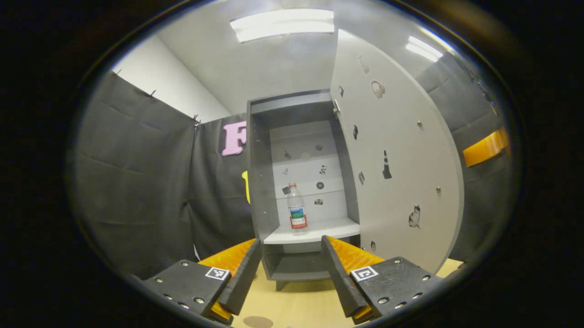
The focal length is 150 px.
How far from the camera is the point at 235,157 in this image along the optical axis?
1.082 m

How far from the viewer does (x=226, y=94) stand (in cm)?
238.2

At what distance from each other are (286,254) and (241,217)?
430mm

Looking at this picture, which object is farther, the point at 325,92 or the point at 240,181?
the point at 240,181

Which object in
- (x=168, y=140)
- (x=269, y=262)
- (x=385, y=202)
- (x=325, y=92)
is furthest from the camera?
(x=168, y=140)

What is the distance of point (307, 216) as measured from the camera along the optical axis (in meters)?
0.739

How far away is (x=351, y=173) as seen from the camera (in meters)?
0.565

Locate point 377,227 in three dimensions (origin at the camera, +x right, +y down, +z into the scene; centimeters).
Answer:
(21.9, 17.8, 29.3)

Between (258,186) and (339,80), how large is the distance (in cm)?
54.3

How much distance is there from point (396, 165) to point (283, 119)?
0.671 m

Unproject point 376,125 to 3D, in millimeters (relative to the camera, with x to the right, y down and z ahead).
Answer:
(183, -98, 262)

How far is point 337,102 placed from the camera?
507mm

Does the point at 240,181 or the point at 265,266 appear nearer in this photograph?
the point at 265,266

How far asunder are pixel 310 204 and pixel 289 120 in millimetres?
542

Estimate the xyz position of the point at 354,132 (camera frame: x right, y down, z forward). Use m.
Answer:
(0.193, -0.114, 0.401)

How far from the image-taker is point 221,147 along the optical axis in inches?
44.57

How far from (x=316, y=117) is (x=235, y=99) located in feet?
8.304

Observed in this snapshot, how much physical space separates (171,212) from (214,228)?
0.367 metres

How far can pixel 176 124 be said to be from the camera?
1001mm

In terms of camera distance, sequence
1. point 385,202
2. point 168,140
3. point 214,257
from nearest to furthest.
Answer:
1. point 214,257
2. point 385,202
3. point 168,140

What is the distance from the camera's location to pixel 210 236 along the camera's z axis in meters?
0.893

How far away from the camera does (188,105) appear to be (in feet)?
5.157

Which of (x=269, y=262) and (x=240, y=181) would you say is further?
(x=240, y=181)
